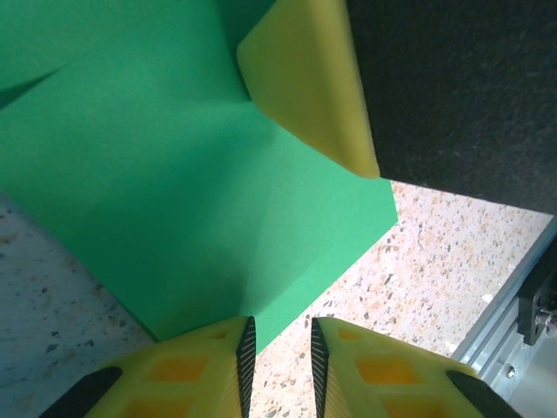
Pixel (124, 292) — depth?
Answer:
about 76 millimeters
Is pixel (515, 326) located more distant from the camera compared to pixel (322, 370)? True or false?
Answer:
true
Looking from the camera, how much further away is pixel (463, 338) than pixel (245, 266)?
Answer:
about 116 millimeters
